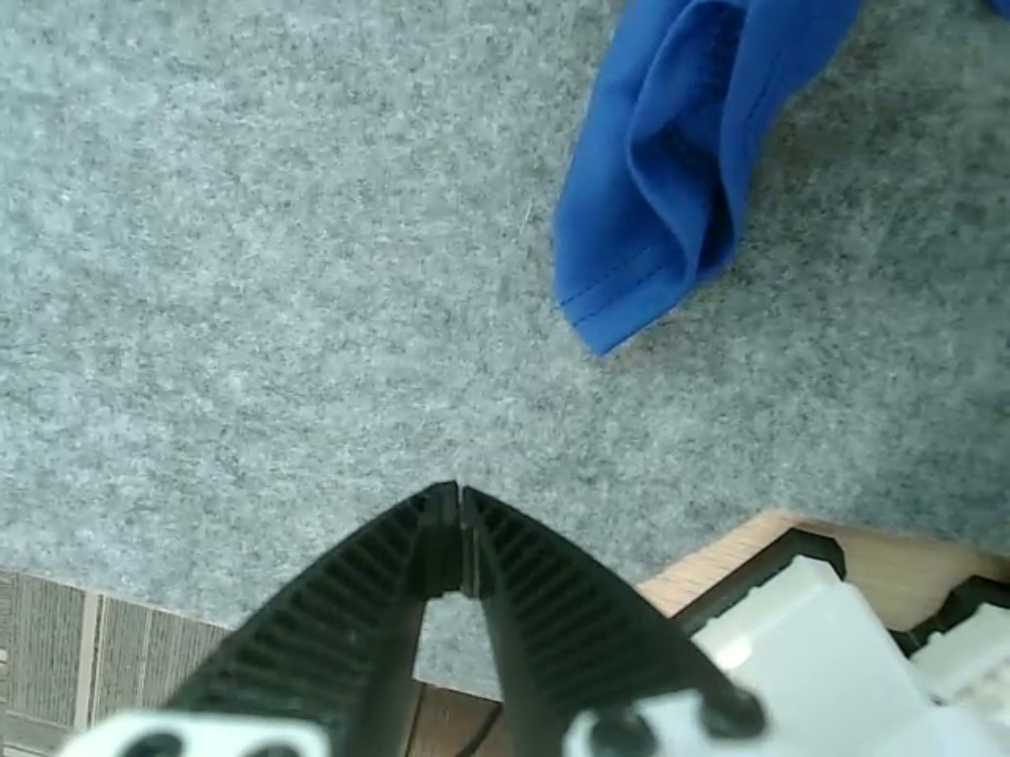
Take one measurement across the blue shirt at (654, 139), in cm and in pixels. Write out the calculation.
Physical size ≈ 3.9 cm
Opposite edges: (589, 105), (748, 188)
Size in the image = √((748 − 589)² + (188 − 105)²) = 179 px
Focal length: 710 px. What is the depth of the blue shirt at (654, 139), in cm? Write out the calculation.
Depth = focal length × physical size / size in the image = 710 × 3.9 / 179 = 15.5 cm
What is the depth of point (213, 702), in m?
0.080
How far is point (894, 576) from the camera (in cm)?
21.2
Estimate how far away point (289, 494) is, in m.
0.211
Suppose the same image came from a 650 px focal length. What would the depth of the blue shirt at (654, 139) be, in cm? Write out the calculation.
Depth = focal length × physical size / size in the image = 650 × 3.9 / 179 = 14.2 cm
